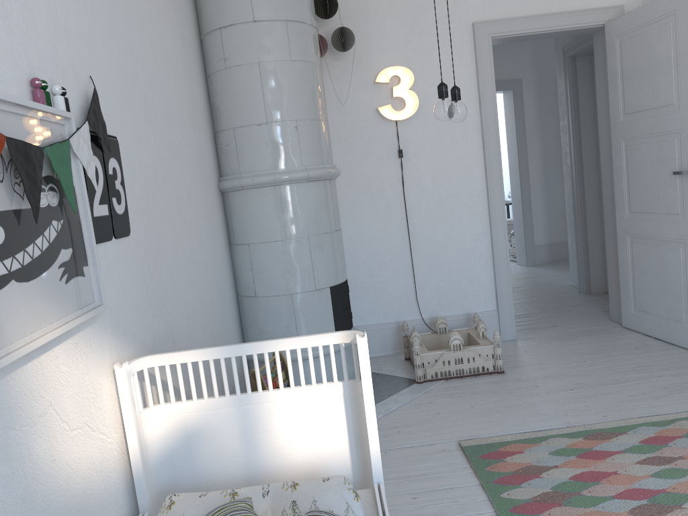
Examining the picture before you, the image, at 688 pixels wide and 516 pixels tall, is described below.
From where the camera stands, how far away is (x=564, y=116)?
5445 millimetres

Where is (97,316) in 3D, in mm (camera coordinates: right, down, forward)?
(-634, 138, 1529)

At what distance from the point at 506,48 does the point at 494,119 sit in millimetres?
3259

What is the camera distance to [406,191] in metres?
4.08

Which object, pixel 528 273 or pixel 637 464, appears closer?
pixel 637 464

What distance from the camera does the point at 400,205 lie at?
13.4 ft

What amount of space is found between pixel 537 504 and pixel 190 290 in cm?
160

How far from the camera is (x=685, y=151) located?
11.1ft

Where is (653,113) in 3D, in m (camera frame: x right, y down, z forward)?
(1.87, -0.90, 3.60)

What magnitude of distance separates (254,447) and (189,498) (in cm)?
26

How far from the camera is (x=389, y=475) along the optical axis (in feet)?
8.17

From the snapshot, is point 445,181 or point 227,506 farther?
point 445,181

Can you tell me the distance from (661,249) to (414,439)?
2066 mm

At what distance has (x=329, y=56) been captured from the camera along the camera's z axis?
3.95 metres

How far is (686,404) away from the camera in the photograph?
2.82 metres

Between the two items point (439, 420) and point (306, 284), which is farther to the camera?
point (306, 284)

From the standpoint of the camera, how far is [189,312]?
2.49 metres

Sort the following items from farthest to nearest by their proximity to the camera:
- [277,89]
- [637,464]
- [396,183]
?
1. [396,183]
2. [277,89]
3. [637,464]

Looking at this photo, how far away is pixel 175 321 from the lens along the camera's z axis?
7.38ft

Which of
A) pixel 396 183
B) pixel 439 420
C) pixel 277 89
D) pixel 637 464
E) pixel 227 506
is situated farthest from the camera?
pixel 396 183

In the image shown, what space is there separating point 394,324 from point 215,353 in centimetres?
262

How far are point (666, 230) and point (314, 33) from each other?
2425 millimetres

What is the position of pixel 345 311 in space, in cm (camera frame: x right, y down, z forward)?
(1, 30, 368)
